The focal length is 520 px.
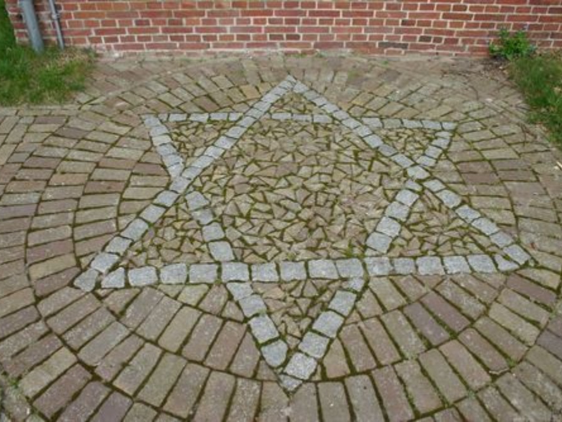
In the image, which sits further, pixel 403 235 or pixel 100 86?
pixel 100 86

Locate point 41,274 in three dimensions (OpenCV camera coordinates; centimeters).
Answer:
(-143, 38, 309)

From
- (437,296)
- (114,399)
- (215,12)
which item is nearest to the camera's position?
(114,399)

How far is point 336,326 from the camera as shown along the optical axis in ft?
9.16

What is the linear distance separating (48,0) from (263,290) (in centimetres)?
386

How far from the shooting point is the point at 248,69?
5.19 m

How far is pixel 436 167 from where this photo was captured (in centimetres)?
391

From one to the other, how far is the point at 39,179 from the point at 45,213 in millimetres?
415

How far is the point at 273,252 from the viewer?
126 inches

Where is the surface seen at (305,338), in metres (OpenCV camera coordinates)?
(0.13, 0.67, 2.73)

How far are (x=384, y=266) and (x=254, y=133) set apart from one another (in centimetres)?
172

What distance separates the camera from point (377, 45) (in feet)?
17.7

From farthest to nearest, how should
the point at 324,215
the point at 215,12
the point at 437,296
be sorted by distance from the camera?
the point at 215,12, the point at 324,215, the point at 437,296

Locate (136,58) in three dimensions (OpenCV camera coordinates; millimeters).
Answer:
(-1510, -1589, 5382)

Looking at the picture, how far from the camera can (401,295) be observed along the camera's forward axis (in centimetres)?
296

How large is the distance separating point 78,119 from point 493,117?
11.8 ft

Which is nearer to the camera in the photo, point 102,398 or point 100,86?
point 102,398

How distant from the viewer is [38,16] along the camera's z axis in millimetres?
5098

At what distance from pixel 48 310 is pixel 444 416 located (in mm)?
2149

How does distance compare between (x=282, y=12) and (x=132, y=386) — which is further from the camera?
(x=282, y=12)

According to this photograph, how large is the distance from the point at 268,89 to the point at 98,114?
155 centimetres

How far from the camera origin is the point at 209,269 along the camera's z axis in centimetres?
309

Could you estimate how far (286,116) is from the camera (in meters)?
4.46
